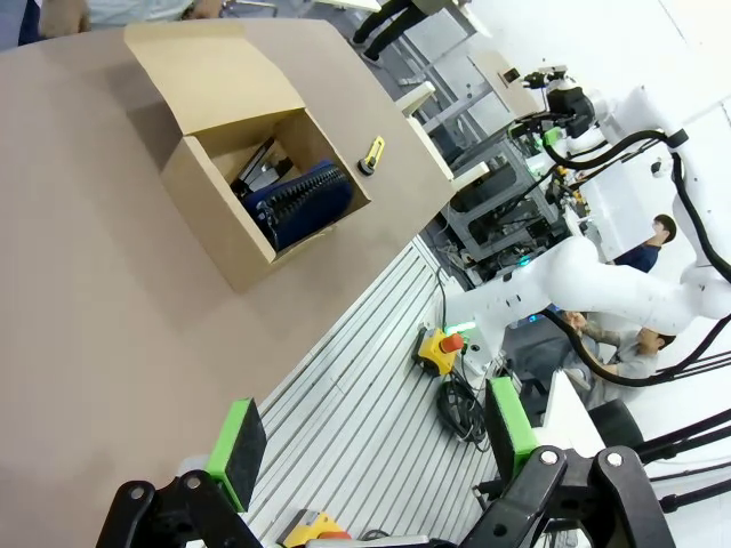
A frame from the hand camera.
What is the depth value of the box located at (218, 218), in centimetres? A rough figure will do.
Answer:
45 cm
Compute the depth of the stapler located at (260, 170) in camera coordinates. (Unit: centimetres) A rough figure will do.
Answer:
58 cm
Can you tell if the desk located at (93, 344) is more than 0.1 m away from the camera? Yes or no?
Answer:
yes
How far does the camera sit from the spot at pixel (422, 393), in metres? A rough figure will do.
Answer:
0.87 m
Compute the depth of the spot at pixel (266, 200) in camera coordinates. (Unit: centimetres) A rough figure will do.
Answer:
47 cm
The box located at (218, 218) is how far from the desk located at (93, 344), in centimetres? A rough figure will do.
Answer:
20 cm
